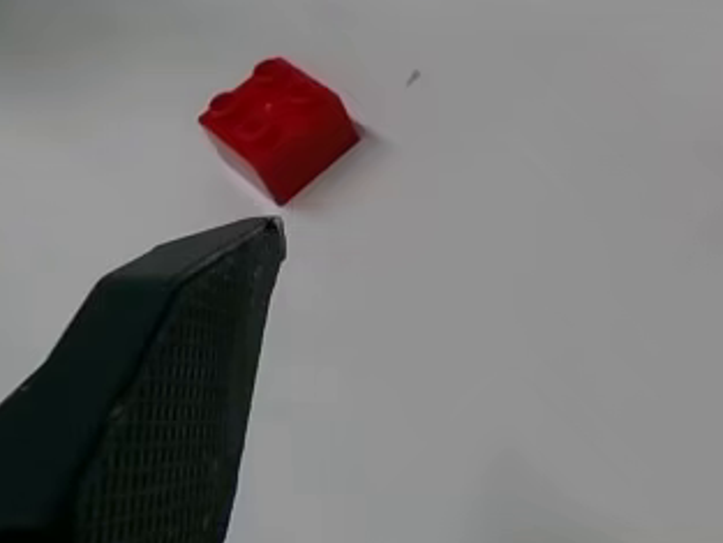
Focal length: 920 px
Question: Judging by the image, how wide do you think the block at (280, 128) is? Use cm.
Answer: I'd estimate 3.3 centimetres.

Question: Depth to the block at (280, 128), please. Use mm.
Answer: The camera is 242 millimetres from the block at (280, 128).

